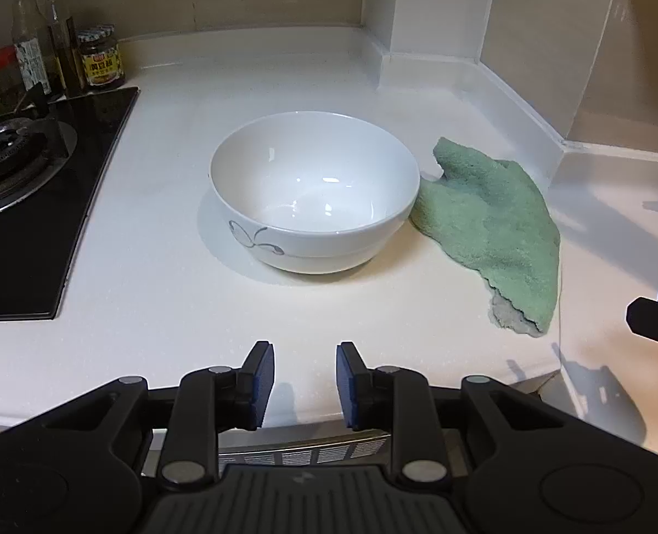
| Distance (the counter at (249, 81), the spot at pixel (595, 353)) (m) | 0.55 |
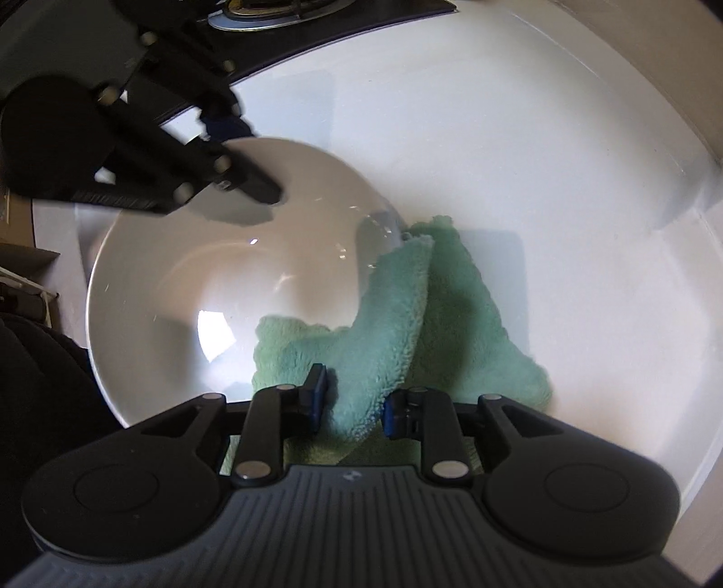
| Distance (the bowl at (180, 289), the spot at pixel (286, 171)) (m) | 0.10 |
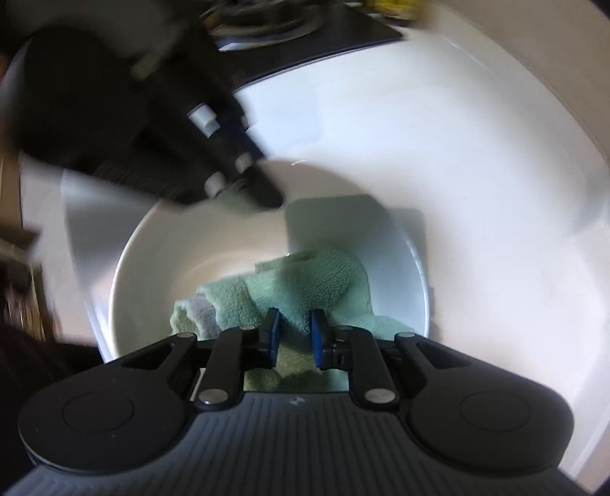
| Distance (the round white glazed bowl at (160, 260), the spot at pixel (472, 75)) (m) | 0.51 |
